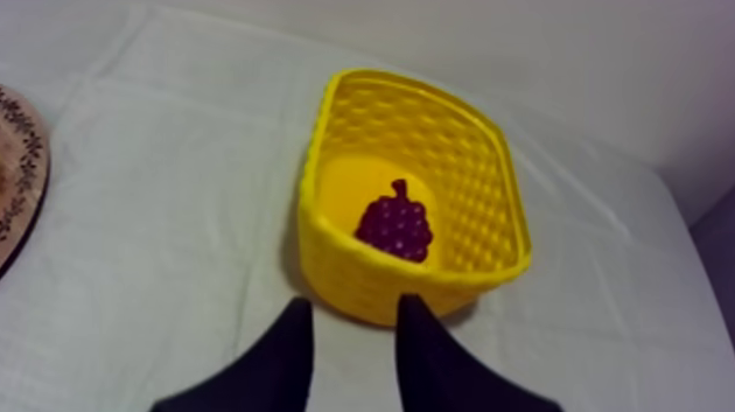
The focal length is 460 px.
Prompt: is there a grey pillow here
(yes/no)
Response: no

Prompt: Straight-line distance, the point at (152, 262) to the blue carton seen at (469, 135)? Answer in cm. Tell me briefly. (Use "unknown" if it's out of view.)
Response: unknown

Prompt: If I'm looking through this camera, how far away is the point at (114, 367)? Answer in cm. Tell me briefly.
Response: That's 27.8 centimetres.

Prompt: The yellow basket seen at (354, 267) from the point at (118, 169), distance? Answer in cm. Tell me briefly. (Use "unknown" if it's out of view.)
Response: Looks like 25.6 centimetres.

